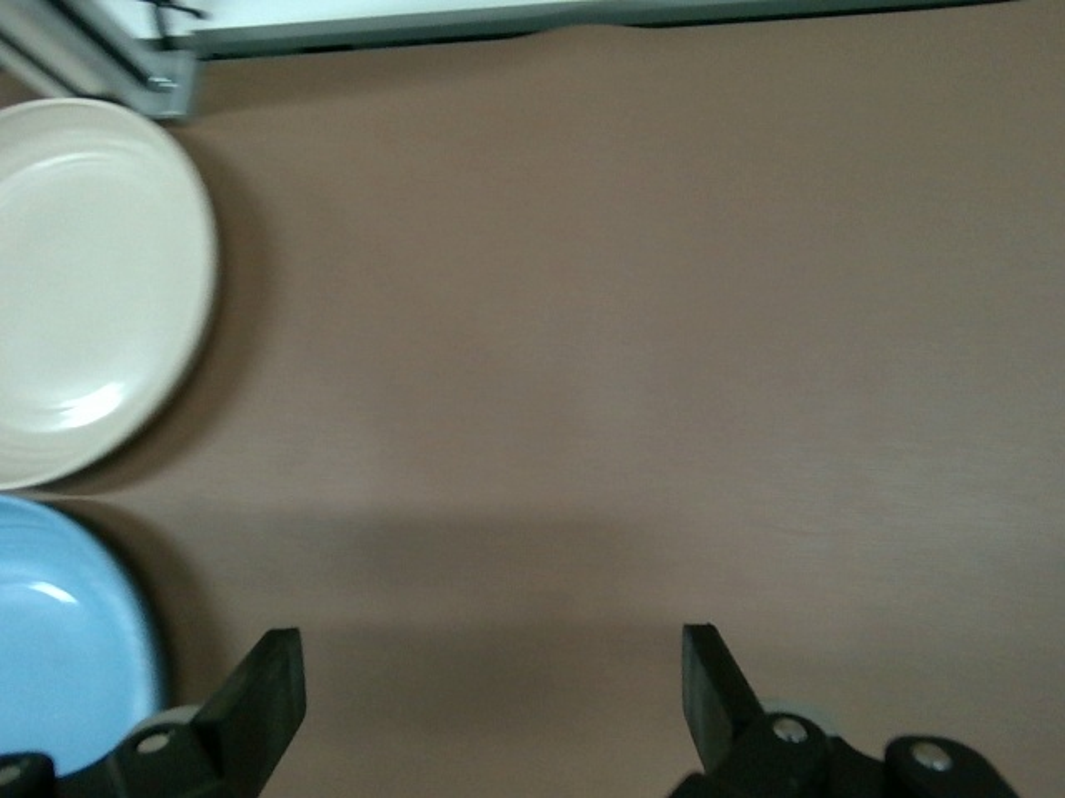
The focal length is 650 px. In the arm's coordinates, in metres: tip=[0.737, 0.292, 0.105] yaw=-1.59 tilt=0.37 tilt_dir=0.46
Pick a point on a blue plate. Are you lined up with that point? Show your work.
Blue plate: pixel (79, 647)
Where the gripper would land: (553, 598)
Gap right in the image ≈ -0.220 m
Gap up in the image ≈ -0.021 m
Image right, in the arm's axes = (cos(yaw), sin(yaw)) = (cos(-1.59), sin(-1.59)) = (-0.019, -1.000)
Image up, in the arm's axes = (-sin(yaw), cos(yaw)) = (1.000, -0.019)
Move = gap right * image right + gap up * image up = -0.220 * (-0.019, -1.000) + (-0.021) * (1.000, -0.019) = (-0.017, 0.220) m
New position = tip + move = (0.737, 0.292) + (-0.017, 0.220) = (0.720, 0.512) m
Distance to move = sqrt((-0.017)^2 + 0.220^2) = 0.221 m
Lined up (within 0.02 m)? 0.221 >= 0.02, so no
